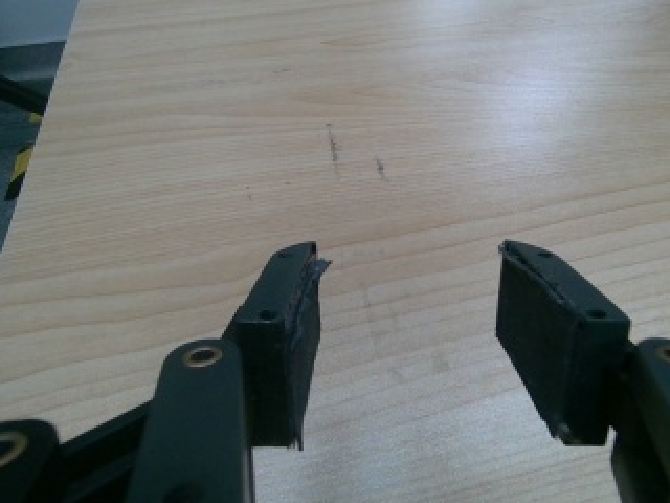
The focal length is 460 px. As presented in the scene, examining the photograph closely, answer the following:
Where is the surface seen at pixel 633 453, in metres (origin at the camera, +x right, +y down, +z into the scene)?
(0.044, 0.030, 0.064)

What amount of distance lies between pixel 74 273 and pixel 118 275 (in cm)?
1.9

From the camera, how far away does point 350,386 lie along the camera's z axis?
160mm

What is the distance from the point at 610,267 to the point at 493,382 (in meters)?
0.075

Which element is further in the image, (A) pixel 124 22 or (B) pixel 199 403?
(A) pixel 124 22

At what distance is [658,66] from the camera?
10.34 inches

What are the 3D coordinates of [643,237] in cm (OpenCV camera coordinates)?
(13.5, -0.6, 18.9)

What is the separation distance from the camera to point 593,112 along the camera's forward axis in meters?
0.240

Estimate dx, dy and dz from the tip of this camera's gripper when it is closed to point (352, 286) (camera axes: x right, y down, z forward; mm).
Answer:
(-9, 6, 71)

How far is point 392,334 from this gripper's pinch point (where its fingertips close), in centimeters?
6.3

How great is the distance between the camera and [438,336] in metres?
0.169

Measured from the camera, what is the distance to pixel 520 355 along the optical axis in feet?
0.302

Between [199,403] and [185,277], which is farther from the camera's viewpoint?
[185,277]

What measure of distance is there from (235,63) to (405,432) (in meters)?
0.235

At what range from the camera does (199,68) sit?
0.280 m

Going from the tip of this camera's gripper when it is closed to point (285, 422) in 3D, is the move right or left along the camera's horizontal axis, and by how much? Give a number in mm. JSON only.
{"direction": "left", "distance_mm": 25}

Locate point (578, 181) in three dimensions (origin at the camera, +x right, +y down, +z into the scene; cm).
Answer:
(11.8, -3.4, 21.1)

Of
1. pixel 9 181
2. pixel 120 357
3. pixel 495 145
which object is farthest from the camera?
pixel 9 181

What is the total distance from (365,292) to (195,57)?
0.652ft

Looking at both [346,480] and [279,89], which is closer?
[346,480]

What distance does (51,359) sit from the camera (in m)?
0.173

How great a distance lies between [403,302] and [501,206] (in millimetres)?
69

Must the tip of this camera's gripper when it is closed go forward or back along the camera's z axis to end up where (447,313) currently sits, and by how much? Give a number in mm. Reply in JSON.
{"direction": "forward", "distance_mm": 62}

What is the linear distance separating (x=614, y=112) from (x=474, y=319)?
0.521ft

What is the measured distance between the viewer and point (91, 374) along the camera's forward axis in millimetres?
169

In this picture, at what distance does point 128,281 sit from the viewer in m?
0.191

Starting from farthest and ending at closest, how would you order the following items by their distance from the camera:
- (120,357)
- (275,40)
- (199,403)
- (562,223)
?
1. (275,40)
2. (562,223)
3. (120,357)
4. (199,403)
